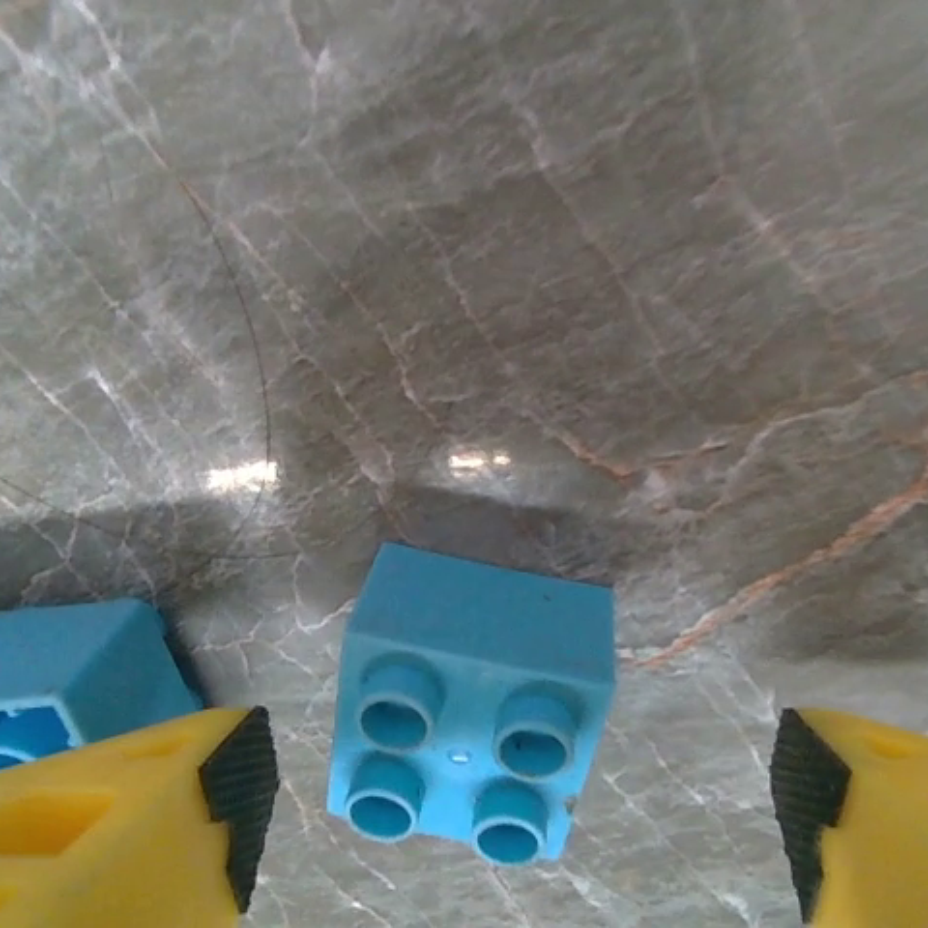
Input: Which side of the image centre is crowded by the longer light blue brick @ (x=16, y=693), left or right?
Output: left
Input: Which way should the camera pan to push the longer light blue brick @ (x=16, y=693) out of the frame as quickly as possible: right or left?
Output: right
